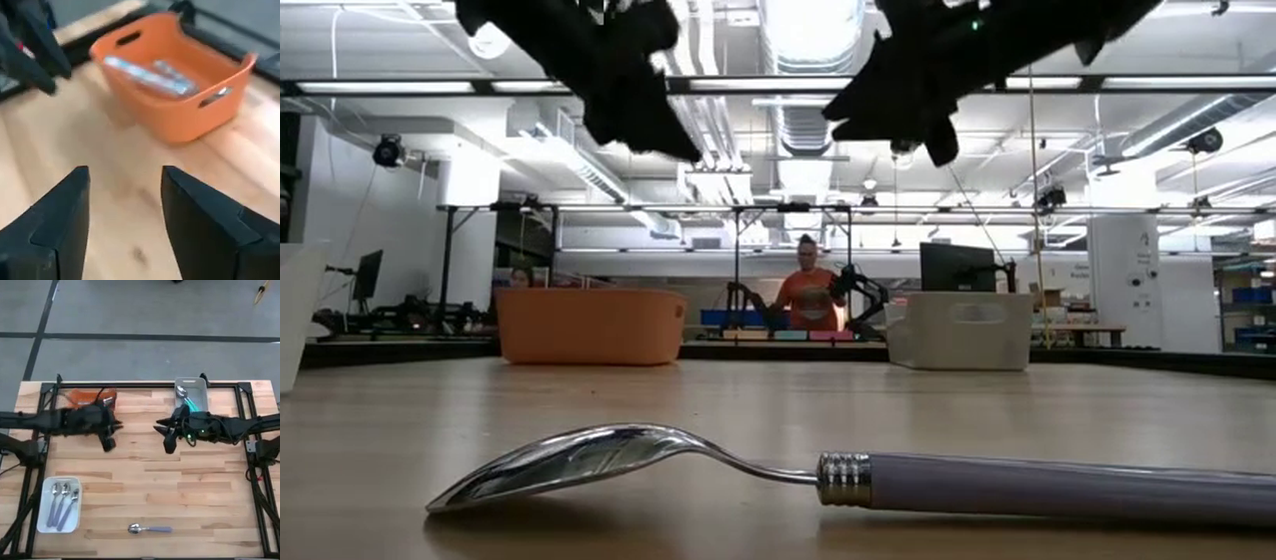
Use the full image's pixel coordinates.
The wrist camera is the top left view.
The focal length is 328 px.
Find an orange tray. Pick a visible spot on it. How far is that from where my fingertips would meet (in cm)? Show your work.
Where the fingertips would meet: at (132, 182), depth: about 10.9 cm
Orange tray: at (223, 84), depth: about 35.0 cm
Forward = object depth - fingertip depth = 35.0 - 10.9 = 24.1 cm
Right of the fingertips: about 12.1 cm
Down from the fingertips: about -6.3 cm
Distance = sqrt(forward^2 + right^2 + down^2) = sqrt(24.1^2 + 12.1^2 + (-6.3)^2) = 27.7 cm
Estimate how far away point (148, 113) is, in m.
0.388
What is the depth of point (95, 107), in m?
0.500
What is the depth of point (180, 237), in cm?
8.9
